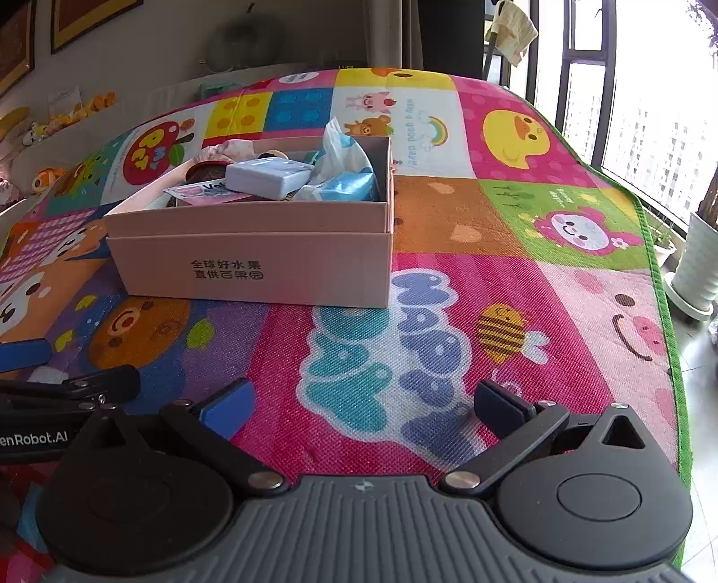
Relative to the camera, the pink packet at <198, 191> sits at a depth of 0.199 metres.
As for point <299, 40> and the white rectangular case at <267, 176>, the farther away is point <299, 40>.
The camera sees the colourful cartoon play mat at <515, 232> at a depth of 0.292 metres.
